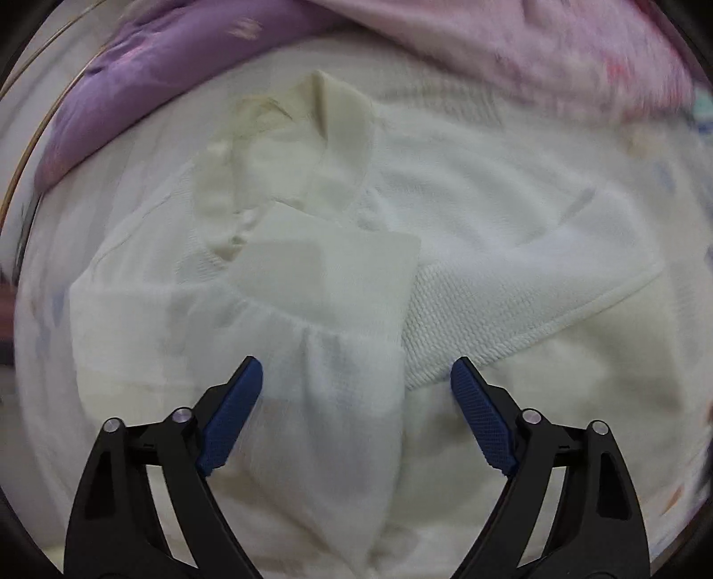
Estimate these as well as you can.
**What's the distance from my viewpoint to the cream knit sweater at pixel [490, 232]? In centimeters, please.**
About 15.7 cm.

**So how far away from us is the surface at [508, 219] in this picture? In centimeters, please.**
About 15.7 cm.

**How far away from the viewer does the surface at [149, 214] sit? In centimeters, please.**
About 20.2 cm.

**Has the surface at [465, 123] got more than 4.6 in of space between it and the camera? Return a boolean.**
True

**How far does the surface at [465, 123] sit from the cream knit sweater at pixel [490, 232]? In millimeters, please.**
About 98 mm.

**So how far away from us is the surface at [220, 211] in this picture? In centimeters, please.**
About 18.7 cm.

